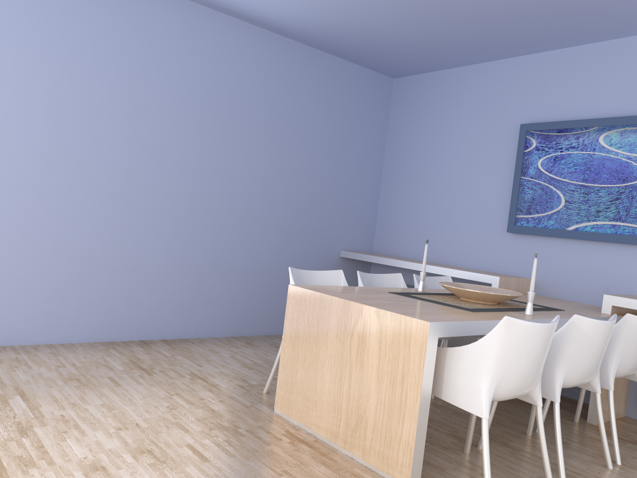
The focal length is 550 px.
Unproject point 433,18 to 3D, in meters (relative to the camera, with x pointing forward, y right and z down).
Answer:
(4.12, 0.86, -1.64)

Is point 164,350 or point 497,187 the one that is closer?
point 164,350

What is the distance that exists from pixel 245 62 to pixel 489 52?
208cm

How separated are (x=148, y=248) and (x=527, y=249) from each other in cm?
304

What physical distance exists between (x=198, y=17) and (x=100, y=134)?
124 centimetres

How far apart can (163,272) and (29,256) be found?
98 centimetres

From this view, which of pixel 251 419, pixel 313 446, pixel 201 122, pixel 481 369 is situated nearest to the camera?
pixel 481 369

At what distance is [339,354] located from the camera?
2703mm

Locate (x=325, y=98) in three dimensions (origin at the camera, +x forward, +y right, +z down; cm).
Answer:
(527, 7, -135)

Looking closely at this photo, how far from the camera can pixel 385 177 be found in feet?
19.1

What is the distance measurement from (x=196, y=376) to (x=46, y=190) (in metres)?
1.66

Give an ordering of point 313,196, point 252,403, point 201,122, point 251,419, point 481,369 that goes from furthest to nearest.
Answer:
point 313,196 > point 201,122 > point 252,403 > point 251,419 > point 481,369

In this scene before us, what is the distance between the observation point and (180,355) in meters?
4.03

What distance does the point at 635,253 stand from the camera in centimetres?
387

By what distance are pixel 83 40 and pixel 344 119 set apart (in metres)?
2.48

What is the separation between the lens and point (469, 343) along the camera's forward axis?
477 cm

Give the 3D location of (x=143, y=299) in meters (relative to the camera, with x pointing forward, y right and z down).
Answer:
(4.32, -1.37, 0.47)

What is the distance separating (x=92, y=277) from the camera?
4066 mm

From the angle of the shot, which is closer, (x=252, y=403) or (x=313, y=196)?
(x=252, y=403)

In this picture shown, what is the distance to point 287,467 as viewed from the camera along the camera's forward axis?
7.90 feet

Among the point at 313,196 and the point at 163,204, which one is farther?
the point at 313,196

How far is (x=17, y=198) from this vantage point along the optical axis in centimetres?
371

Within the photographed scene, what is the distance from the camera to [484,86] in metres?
4.95
